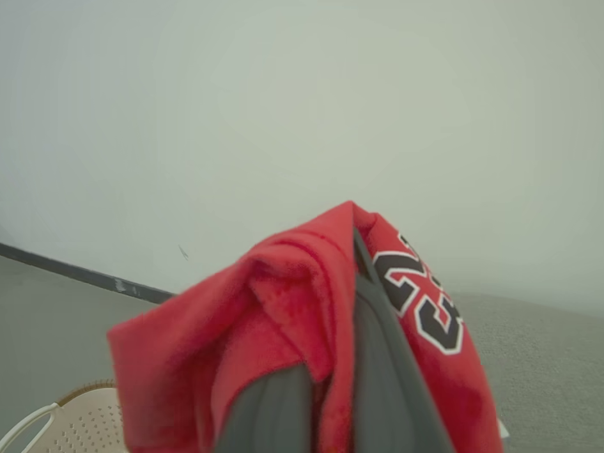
- Along the viewing direction, how far away is point (12, 333)?
(A) 31 cm
(B) 14 cm
(C) 68 cm
(D) 6 cm
- (C)
- Estimate the camera's range to point (89, 267).
(A) 81 cm
(B) 172 cm
(C) 38 cm
- (A)
- Range to point (189, 218)?
(A) 64 cm
(B) 127 cm
- (A)
- Depth of point (406, 225) from the viewer?
(A) 75 cm
(B) 35 cm
(C) 24 cm
(D) 51 cm
- (D)
- What's the depth of point (60, 434) in this frame?
(A) 25 cm
(B) 14 cm
(C) 74 cm
(D) 43 cm
- (D)
- From the viewpoint of this shot, is point (332, 101) under 87 cm away?
(A) Yes
(B) No
- (A)
- what is distance between point (332, 101) and point (406, 225)
(A) 61 cm
(B) 100 cm
(C) 23 cm
(D) 38 cm
- (C)
- So how far is point (89, 267) from point (268, 15)?
(A) 50 cm
(B) 34 cm
(C) 73 cm
(D) 23 cm
- (C)
